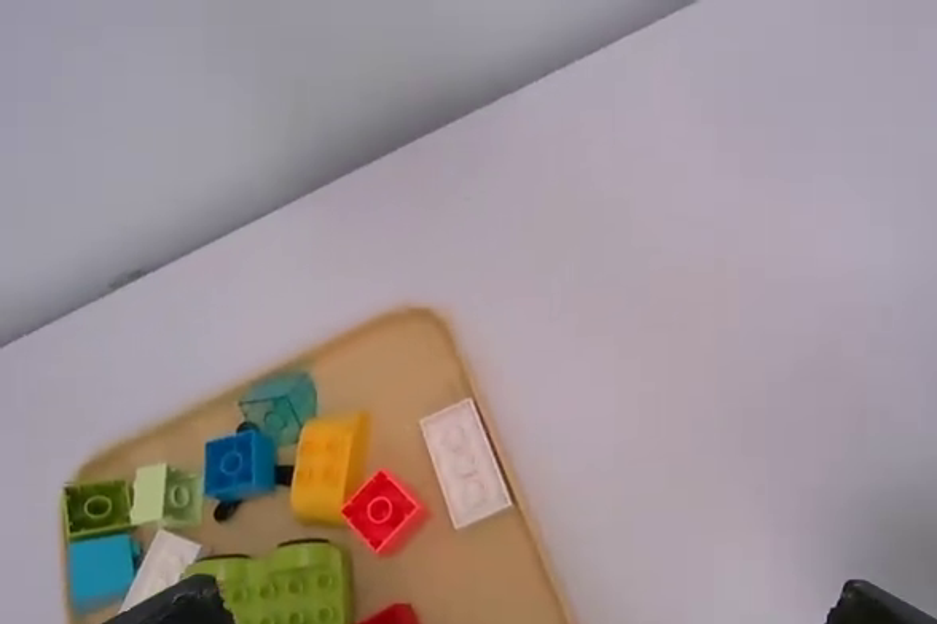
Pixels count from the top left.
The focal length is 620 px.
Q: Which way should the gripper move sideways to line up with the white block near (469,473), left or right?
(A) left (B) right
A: A
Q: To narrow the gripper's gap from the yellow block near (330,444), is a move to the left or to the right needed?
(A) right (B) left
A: B
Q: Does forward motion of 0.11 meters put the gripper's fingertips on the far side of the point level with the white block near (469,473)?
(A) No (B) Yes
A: A
